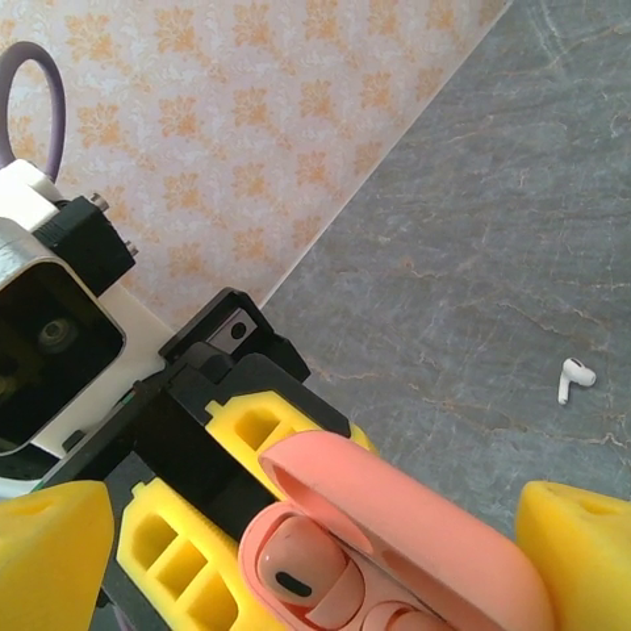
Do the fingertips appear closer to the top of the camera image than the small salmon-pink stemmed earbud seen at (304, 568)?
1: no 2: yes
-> 2
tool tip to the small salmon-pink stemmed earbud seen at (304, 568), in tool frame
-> Left: 0.1 inches, down: 0.5 inches, back: 0.1 inches.
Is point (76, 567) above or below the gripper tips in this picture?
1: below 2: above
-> 1
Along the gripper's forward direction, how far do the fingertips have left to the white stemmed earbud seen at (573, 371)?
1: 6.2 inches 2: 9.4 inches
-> 2
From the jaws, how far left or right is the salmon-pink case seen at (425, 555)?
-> Right: 0.7 inches.
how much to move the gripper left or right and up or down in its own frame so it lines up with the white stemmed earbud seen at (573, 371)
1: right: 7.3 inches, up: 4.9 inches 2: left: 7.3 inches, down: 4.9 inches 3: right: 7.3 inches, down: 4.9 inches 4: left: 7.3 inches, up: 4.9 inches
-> 3
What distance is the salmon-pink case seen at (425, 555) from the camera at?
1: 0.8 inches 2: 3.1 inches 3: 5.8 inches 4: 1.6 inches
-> 2
